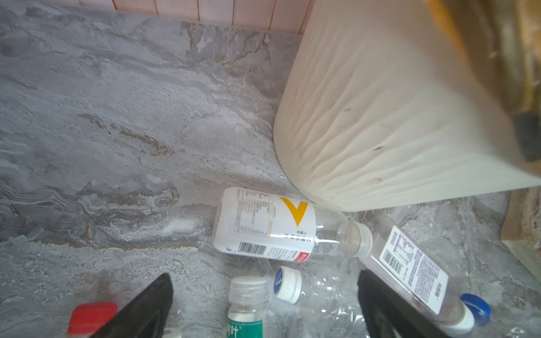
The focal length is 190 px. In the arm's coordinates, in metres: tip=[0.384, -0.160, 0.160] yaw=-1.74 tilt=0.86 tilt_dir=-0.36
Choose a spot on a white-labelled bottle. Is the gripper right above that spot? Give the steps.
White-labelled bottle: at (267, 226)
Where the gripper would land: (236, 266)
Gap right in the image ≈ 0.023 m
Gap up in the image ≈ 0.037 m
Image right, in the arm's axes = (cos(yaw), sin(yaw)) = (cos(-1.74), sin(-1.74)) = (-0.168, -0.986)
Image up, in the arm's axes = (-sin(yaw), cos(yaw)) = (0.986, -0.168)
Move = gap right × image right + gap up × image up = 0.023 × (-0.168, -0.986) + 0.037 × (0.986, -0.168) = (0.033, -0.029) m
Goal = tip + move = (0.384, -0.160) + (0.033, -0.029) = (0.417, -0.189) m
Distance to move = √(0.033² + (-0.029)²) = 0.044 m
Lined up (within 0.02 m)? 0.044 ≥ 0.02, so no
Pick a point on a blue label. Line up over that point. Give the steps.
Blue label: at (279, 276)
Where the gripper would land: (236, 266)
Gap right in the image ≈ 0.044 m
Gap up in the image ≈ -0.009 m
Image right, in the arm's axes = (cos(yaw), sin(yaw)) = (cos(-1.74), sin(-1.74)) = (-0.168, -0.986)
Image up, in the arm's axes = (-sin(yaw), cos(yaw)) = (0.986, -0.168)
Move = gap right × image right + gap up × image up = 0.044 × (-0.168, -0.986) + (-0.009) × (0.986, -0.168) = (-0.016, -0.042) m
Goal = tip + move = (0.384, -0.160) + (-0.016, -0.042) = (0.368, -0.202) m
Distance to move = √((-0.016)² + (-0.042)²) = 0.045 m
Lined up before moving (within 0.02 m)? 0.045 ≥ 0.02, so no
